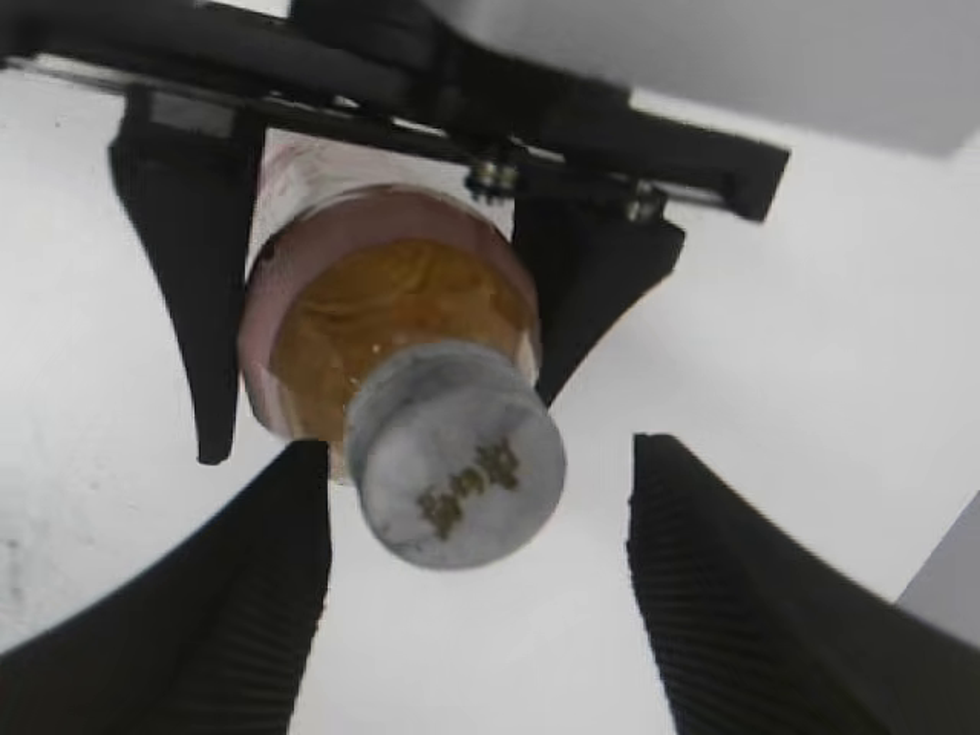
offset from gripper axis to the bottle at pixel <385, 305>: left 2cm / up 3cm
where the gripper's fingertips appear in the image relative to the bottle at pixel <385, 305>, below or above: below
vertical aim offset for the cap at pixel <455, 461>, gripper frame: up 2cm
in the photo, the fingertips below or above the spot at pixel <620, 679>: above
